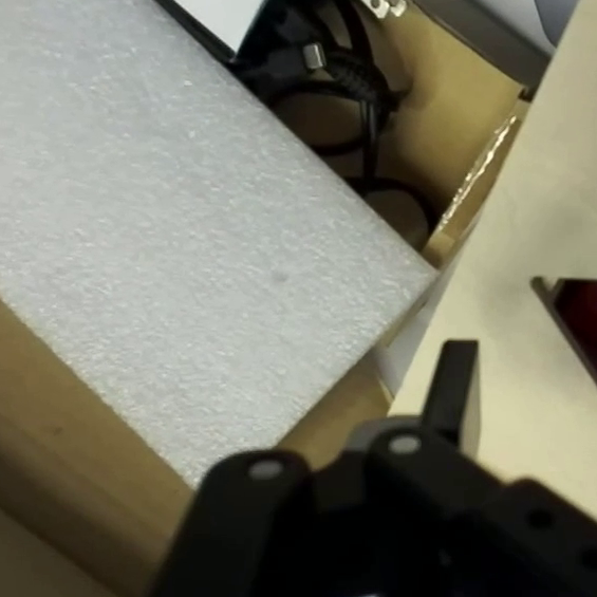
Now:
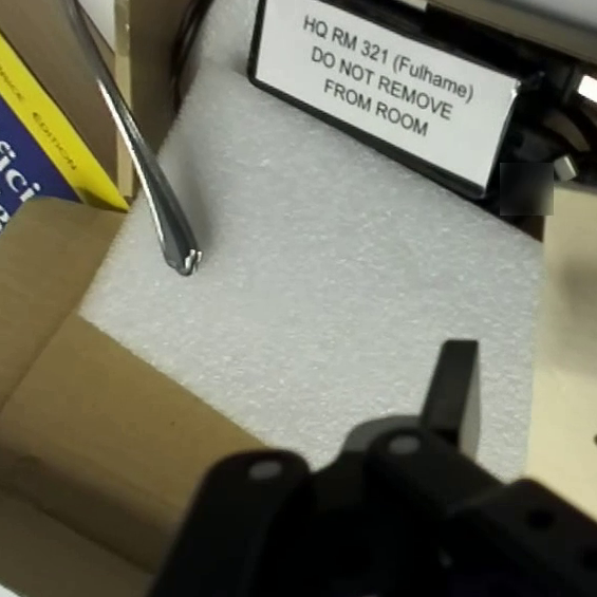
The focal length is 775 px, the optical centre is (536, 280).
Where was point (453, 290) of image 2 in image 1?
[181, 144]
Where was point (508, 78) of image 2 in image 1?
out of view
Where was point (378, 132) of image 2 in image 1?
out of view
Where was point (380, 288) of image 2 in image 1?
[107, 123]
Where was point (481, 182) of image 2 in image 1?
[233, 46]
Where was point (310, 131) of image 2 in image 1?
out of view
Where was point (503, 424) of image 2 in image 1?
[198, 283]
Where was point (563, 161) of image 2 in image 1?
[313, 48]
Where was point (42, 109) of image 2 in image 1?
out of view
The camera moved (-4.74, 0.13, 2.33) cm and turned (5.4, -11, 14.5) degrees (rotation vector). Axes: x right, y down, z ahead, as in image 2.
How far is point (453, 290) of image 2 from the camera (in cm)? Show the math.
Match in image 1: (181, 144)
Lens distortion: small
Without the rotation = (181, 144) rotated by (-5.4, 11, -14.5) degrees = (337, 292)
Shift in x = 337 - 453 = -116 px
Pixels from centre = 337 - 536 = -199 px
Depth = (focal length * move right - pixels from centre * move ahead) / shift = (775 * (-4.74) - (-199) * 2.33) / (-116) = (-3673.5 - (-463.67)) / (-116) = -3209.83 / (-116) = 27.7 cm
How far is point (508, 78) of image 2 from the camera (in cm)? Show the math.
Match in image 1: out of view, so can't triangulate
Depth by eye: about 26.1 cm
